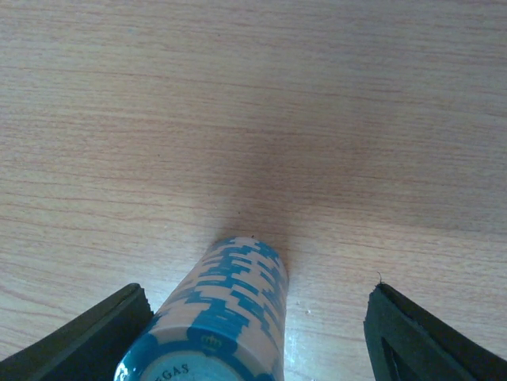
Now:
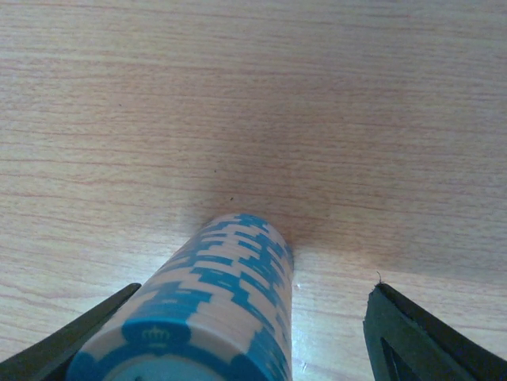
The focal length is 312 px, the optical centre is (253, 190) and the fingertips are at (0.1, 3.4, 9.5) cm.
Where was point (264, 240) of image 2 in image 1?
[276, 274]
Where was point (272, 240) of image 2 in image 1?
[281, 274]
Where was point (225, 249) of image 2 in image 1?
[252, 278]
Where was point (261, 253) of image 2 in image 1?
[274, 287]
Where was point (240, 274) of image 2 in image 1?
[263, 305]
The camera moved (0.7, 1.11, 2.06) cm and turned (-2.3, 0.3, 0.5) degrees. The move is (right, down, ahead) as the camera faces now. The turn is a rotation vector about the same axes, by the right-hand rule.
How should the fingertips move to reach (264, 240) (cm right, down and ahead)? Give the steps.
Match in image 1: (276, 274)
Lens distortion: small
With the camera's turn undone = (276, 274) rotated by (2.3, -0.3, -0.5) degrees = (275, 260)
Parallax in y = 260 - 240 = 20 px
Pixels from centre = 260 - 190 = 70 px
Depth = (focal length × move down - pixels from centre × move ahead) / parallax = (312 × 1.11 - 70 × 2.06) / 20 = (346.32 - 144.2) / 20 = 202.12 / 20 = 10.1 cm
Right of the camera = (x - centre x) × depth / focal length = (264 - 253) × 10.1 / 312 = 0.4 cm
Down from the camera = (y - centre y) × depth / focal length = (240 - 190) × 10.1 / 312 = 1.6 cm
From the fingertips = (right, down, depth) - fingertips = (0.4, 1.6, 10.1) - (0.1, 3.4, 9.5) = (0.3, -1.8, 0.6) cm
If I closed now, would that point be between the fingertips? maybe
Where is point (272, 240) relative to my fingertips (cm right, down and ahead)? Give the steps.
Match in image 1: (281, 274)
Lens distortion: small
With the camera's turn undone = (281, 274) rotated by (2.3, -0.3, -0.5) degrees = (280, 260)
Parallax in y = 260 - 240 = 20 px
Pixels from centre = 260 - 190 = 70 px
Depth = (focal length × move down - pixels from centre × move ahead) / parallax = (312 × 1.11 - 70 × 2.06) / 20 = (346.32 - 144.2) / 20 = 202.12 / 20 = 10.1 cm
Right of the camera = (x - centre x) × depth / focal length = (272 - 253) × 10.1 / 312 = 0.6 cm
Down from the camera = (y - centre y) × depth / focal length = (240 - 190) × 10.1 / 312 = 1.6 cm
From the fingertips = (right, down, depth) - fingertips = (0.6, 1.6, 10.1) - (0.1, 3.4, 9.5) = (0.5, -1.8, 0.6) cm
If I closed now, would that point be between the fingertips? maybe
